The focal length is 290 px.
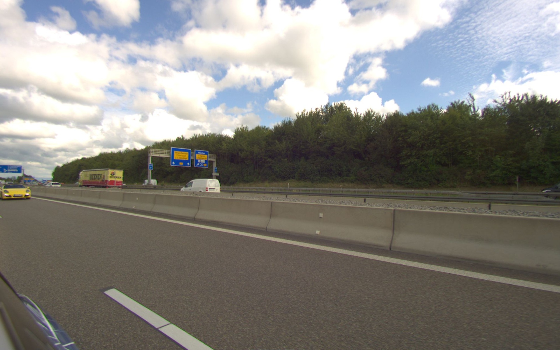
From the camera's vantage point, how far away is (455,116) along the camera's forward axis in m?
42.7

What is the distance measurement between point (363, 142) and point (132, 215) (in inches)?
1774

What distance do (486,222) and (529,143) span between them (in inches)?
1607

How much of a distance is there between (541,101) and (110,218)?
164ft

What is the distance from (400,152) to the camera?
50185 mm

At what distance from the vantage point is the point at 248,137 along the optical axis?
238ft

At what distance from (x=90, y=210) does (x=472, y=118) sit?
46.2 metres

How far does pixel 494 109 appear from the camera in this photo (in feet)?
134

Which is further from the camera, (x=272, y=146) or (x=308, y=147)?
(x=272, y=146)

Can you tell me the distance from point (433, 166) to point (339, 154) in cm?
1581

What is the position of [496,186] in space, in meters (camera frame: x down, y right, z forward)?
(1.60, 29.24, 38.44)

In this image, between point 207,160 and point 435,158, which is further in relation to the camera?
point 207,160

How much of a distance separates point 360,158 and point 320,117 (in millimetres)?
14365

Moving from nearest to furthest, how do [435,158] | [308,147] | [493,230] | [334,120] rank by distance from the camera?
[493,230] → [435,158] → [334,120] → [308,147]

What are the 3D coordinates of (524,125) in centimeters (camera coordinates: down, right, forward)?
(-633, 3351, 3913)

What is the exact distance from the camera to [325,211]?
715 cm

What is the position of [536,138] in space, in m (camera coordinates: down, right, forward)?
(-4.29, 31.92, 35.63)

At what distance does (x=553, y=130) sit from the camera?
115 feet

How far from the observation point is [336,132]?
58.1 m

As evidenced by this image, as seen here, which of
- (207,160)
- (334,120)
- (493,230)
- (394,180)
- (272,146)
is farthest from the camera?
(207,160)

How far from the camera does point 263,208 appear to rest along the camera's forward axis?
8.51 m

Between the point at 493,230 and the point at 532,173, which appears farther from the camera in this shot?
the point at 532,173

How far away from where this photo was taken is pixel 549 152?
115 ft
